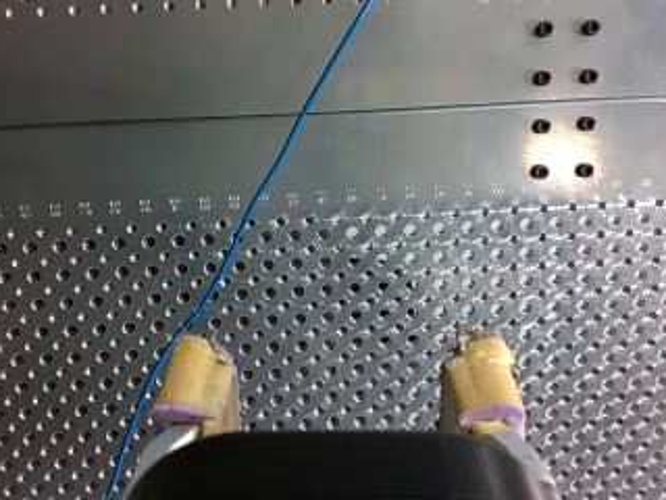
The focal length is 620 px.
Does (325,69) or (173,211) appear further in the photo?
(173,211)

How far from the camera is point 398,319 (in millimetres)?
442

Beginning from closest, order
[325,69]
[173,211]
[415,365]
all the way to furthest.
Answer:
[325,69] < [173,211] < [415,365]

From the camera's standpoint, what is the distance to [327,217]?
0.428 meters

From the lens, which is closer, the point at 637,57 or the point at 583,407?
the point at 637,57

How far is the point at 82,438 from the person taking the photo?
17.90 inches

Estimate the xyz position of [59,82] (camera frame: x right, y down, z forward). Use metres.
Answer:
(-0.176, -0.108, 0.408)

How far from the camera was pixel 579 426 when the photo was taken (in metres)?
0.459

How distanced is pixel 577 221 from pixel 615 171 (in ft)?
0.133

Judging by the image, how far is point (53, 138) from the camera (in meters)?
0.415

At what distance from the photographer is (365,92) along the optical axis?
1.356 feet

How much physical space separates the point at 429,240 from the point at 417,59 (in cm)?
11.9

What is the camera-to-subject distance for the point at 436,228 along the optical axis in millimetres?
432

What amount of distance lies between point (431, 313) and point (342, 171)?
11.8cm

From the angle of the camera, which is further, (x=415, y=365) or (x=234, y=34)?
(x=415, y=365)

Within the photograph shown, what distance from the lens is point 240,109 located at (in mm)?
413

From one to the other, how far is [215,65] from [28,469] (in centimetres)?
31.9

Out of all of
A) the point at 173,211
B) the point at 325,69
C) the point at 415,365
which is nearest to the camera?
the point at 325,69

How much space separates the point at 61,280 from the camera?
1.422 ft

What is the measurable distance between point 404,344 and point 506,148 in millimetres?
152

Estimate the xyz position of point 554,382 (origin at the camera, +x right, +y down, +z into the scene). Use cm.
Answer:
(16.1, 9.6, 45.3)

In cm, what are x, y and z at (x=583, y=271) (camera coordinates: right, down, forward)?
(17.5, 1.5, 43.8)

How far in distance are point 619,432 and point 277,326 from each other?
0.263m
